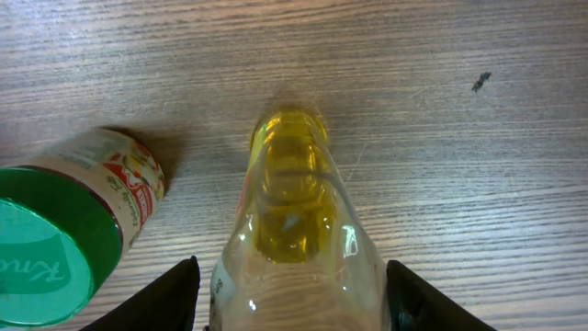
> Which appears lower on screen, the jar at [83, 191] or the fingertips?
the fingertips
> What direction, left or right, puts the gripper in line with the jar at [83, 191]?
left
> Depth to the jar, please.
124 mm
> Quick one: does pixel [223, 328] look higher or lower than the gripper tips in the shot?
lower
